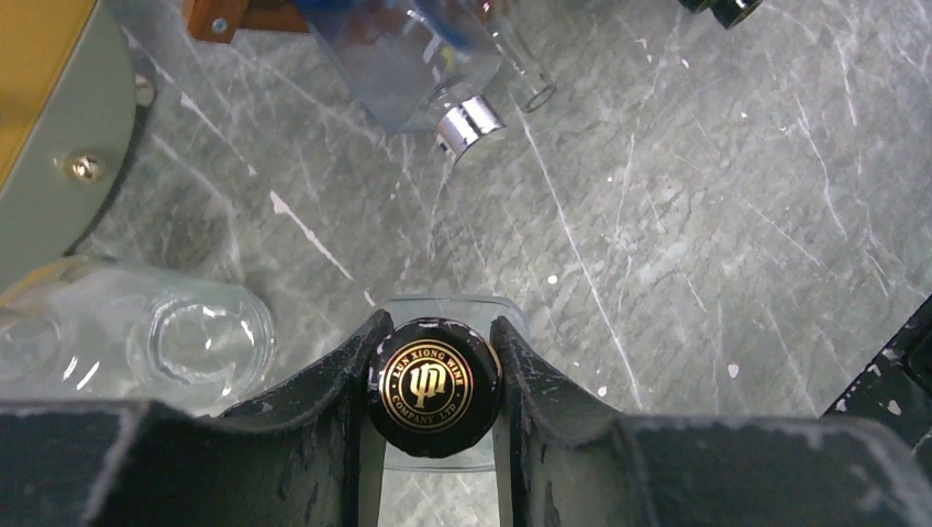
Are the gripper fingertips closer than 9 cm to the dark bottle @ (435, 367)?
yep

